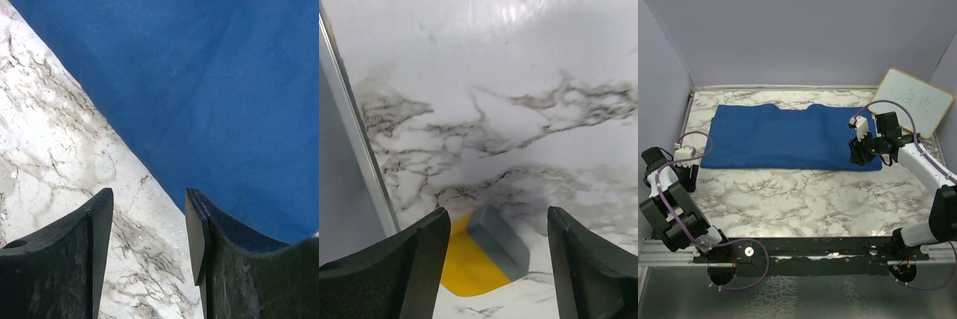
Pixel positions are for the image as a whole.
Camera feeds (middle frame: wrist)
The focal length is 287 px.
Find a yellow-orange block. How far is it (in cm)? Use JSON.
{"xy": [467, 265], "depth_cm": 15.5}
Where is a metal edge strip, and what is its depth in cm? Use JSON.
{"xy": [357, 139], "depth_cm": 17.0}
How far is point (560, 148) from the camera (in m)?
0.143
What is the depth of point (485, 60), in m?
0.130
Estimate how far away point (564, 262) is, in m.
0.102
